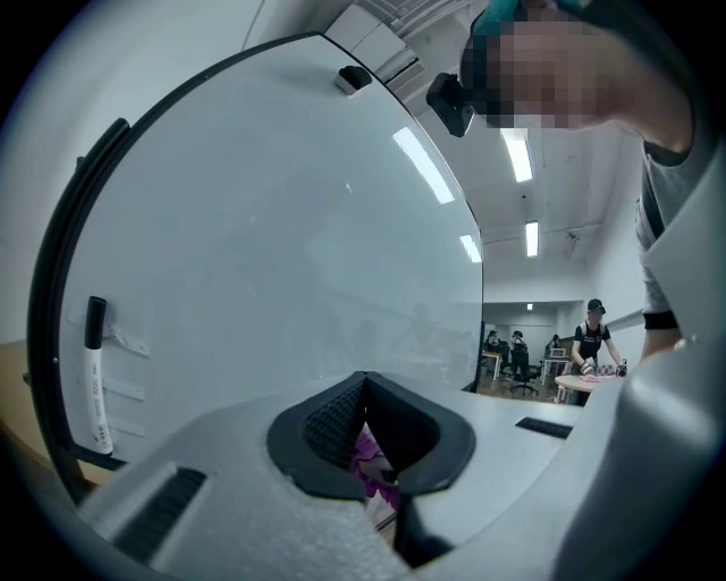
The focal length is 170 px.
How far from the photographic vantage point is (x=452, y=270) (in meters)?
0.490

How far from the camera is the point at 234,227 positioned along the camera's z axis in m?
0.132

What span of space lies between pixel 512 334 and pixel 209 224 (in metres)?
6.372

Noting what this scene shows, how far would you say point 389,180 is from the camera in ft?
0.969

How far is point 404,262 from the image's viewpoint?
0.310m

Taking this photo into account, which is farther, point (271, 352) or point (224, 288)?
point (271, 352)

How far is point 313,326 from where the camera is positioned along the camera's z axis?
18.5 centimetres

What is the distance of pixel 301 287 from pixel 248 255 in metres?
0.061

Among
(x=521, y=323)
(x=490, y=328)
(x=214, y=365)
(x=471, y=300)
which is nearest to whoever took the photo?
(x=214, y=365)

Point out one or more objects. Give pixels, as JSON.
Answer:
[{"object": "marker", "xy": [95, 376]}]

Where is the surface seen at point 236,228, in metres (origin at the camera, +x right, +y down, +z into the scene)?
(-0.117, -0.056, 0.134)

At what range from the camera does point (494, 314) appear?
4.693 meters

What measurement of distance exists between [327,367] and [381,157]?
0.370m

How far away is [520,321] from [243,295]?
21.497 ft

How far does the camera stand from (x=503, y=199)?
227.5 centimetres

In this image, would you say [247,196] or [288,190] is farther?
[288,190]

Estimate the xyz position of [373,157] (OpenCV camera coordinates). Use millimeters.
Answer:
(21, -241, 269)

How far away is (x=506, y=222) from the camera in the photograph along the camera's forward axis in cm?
278.1
